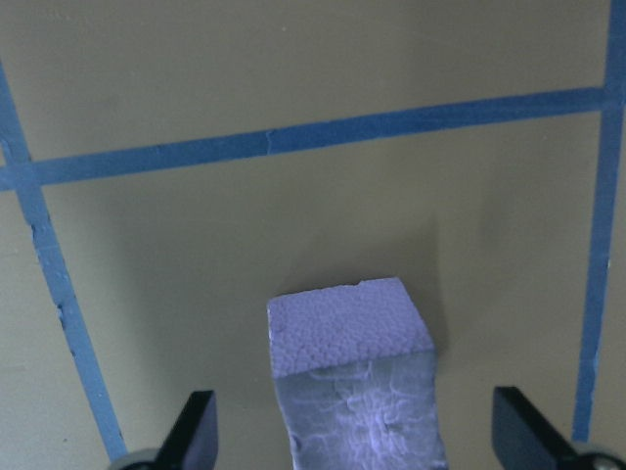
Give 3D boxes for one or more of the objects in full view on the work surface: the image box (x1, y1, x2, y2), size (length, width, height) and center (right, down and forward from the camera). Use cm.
1. purple foam block: [268, 278, 434, 378]; [5.7, 0.5, 5.3]; [1.1, 3.3, 17.9] cm

